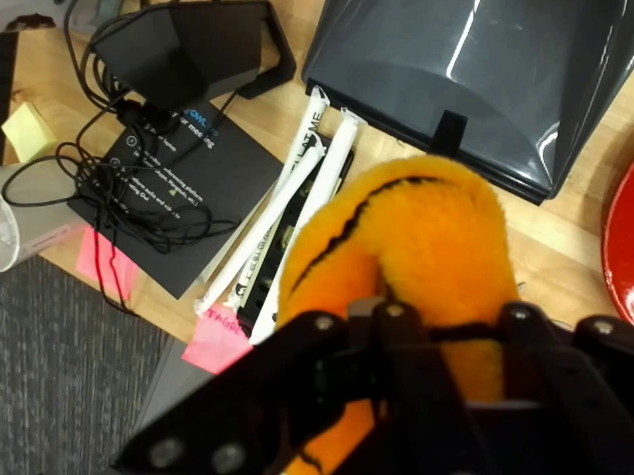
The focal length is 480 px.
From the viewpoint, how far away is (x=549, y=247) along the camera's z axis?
0.409 m

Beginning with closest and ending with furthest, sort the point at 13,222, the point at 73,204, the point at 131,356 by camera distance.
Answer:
the point at 13,222 → the point at 73,204 → the point at 131,356

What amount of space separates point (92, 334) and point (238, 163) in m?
2.067

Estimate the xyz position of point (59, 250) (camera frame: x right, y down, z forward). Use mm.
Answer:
(-312, 16, 608)

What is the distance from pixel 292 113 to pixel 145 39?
0.176 metres

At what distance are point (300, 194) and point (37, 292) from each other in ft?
7.278

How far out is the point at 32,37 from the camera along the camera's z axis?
51.9 cm

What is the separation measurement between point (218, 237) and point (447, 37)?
278 mm

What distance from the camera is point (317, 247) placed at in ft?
0.563

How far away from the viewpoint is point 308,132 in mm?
438

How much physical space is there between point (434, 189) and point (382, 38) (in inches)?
10.62

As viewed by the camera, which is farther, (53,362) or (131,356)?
(53,362)

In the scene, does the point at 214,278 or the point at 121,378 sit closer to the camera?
the point at 214,278

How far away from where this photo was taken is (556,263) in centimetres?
41.1

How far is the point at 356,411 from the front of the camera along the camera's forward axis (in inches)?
4.98

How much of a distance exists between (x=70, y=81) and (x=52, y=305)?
80.22 inches

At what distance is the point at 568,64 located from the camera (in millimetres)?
353

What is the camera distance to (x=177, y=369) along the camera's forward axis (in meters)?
2.093

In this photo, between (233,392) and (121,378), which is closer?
(233,392)

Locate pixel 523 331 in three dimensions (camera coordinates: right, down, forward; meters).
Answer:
(0.051, 0.023, 0.117)

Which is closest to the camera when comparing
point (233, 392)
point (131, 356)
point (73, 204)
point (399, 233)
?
point (233, 392)

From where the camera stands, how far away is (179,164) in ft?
1.591

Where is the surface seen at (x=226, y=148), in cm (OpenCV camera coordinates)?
(-8.7, -8.6, 47.5)
